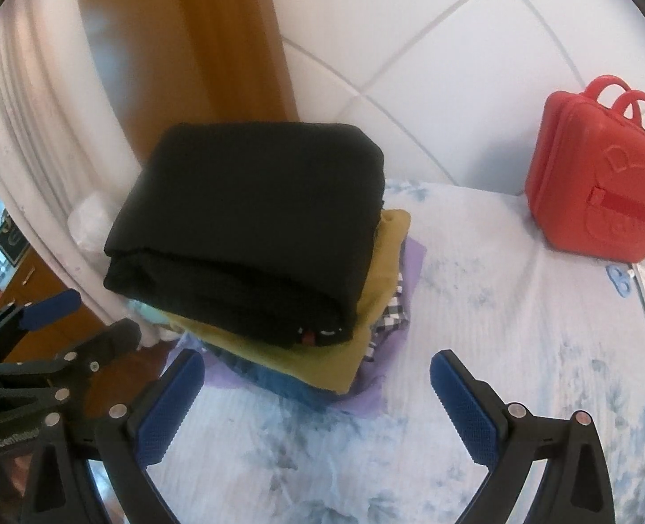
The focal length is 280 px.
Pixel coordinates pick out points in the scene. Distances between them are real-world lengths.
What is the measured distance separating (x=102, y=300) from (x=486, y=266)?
1.345 meters

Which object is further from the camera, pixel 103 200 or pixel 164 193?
pixel 103 200

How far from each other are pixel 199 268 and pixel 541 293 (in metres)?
0.400

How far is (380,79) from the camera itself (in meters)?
0.459

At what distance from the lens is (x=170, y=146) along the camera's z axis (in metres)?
0.258

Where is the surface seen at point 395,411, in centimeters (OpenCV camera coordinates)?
(7.2, 14.6, 23.6)

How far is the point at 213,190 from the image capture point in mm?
225

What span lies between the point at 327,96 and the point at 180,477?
685mm

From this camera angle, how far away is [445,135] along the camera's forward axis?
0.508 metres

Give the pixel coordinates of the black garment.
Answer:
(252, 230)

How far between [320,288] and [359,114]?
48.9 centimetres

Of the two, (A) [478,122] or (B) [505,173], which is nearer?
(A) [478,122]

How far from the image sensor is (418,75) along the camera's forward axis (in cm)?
43.0

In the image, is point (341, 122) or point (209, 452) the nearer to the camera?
point (209, 452)

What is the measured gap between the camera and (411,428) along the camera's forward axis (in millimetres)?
221

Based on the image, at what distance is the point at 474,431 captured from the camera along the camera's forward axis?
64 millimetres

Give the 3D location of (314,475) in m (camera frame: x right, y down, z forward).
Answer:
(-0.007, 0.201, 0.203)

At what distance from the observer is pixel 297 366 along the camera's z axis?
0.680 ft
